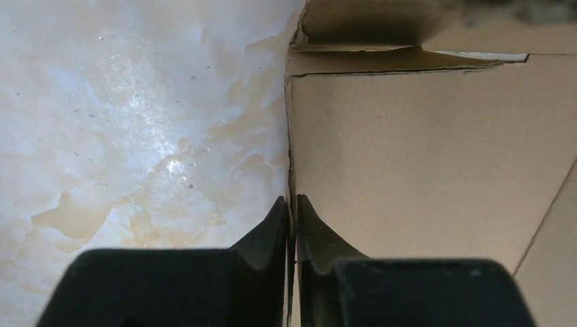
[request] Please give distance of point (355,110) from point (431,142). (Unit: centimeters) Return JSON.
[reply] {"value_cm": 5.0}
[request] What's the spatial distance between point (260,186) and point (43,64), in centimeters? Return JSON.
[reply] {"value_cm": 11.2}
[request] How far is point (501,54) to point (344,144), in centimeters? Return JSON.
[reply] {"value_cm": 8.8}
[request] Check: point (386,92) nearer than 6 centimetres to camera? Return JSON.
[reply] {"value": false}
